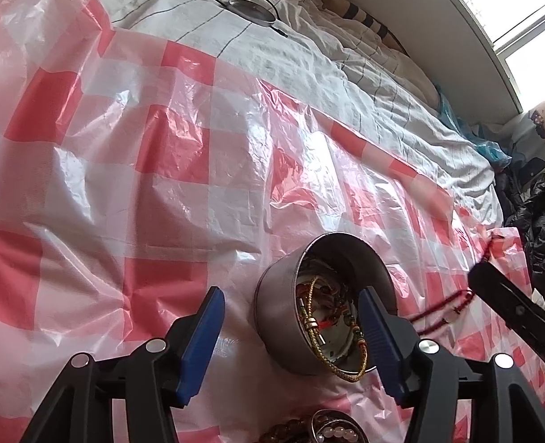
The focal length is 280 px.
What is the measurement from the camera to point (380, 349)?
0.280 ft

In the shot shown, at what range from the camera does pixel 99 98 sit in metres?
0.154

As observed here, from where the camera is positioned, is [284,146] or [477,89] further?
[477,89]

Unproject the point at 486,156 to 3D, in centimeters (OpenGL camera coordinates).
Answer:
(88.6, 27.3, -87.0)

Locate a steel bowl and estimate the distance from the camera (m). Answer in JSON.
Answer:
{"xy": [274, 289], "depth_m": 0.168}

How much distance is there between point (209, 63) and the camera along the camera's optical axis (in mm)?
242

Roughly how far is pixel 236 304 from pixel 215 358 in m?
0.038

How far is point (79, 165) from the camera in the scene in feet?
0.433

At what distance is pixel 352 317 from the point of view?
0.696 ft

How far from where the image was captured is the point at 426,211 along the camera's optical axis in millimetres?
416

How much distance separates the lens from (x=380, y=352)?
8.3 centimetres

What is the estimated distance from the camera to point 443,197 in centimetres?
42.8

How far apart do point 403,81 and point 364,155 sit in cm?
60.2

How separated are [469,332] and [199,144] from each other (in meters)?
0.459

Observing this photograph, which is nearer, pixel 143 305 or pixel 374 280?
pixel 143 305

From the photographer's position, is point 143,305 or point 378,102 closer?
point 143,305

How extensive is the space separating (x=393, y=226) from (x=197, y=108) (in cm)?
26.0

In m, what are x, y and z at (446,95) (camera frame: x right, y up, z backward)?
(0.778, 0.574, -0.967)

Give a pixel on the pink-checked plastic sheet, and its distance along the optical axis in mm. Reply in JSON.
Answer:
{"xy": [82, 182], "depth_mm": 132}
